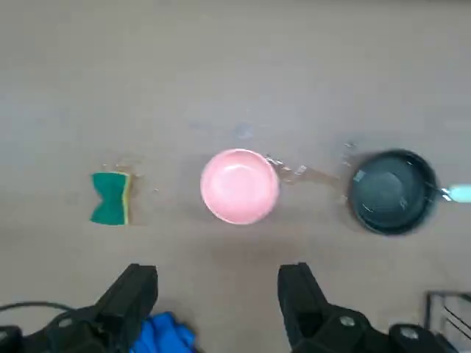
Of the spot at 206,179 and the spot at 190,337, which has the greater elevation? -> spot at 206,179
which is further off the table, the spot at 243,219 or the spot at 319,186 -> spot at 243,219
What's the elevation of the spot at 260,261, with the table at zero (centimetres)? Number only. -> 0.0
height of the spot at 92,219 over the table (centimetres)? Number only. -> 1.7
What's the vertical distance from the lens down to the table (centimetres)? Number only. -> 56.1
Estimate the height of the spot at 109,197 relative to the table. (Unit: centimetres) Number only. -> 2.2
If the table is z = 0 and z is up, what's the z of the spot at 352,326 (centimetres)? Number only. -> 47.4
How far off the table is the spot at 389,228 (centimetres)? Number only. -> 1.6
